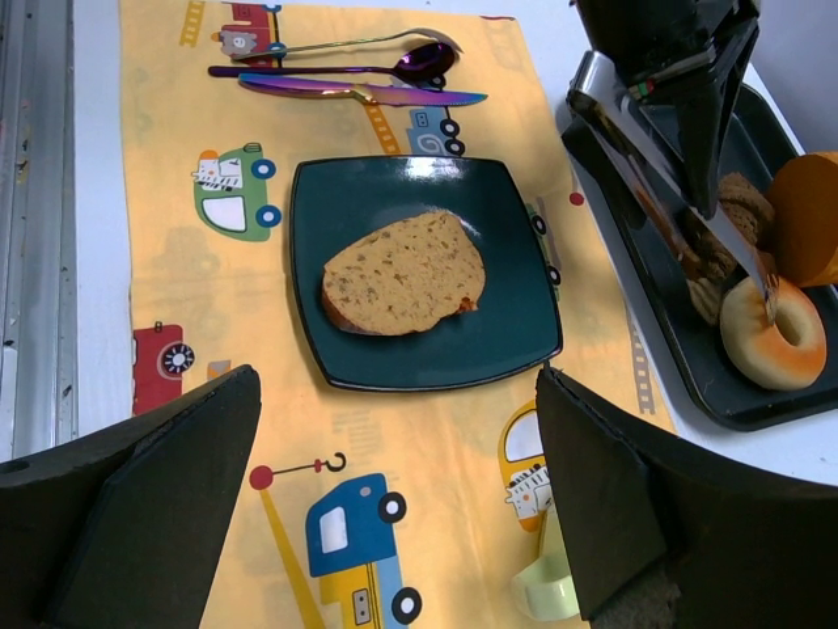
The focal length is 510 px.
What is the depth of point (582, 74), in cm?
28.9
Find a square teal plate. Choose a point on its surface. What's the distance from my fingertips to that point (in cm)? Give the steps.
Where the fingertips would meet: at (397, 379), depth ≈ 14.9 cm
Square teal plate: at (393, 362), depth ≈ 33.1 cm
Ahead = object depth - fingertip depth = 33.1 - 14.9 = 18.2 cm
Right of the fingertips ≈ -1.0 cm
Down from the fingertips ≈ 0.9 cm
Distance = sqrt(ahead^2 + right^2 + down^2) = sqrt(18.2^2 + (-1.0)^2 + 0.9^2) = 18.2 cm
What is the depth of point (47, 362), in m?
0.305
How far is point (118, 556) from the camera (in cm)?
7.8
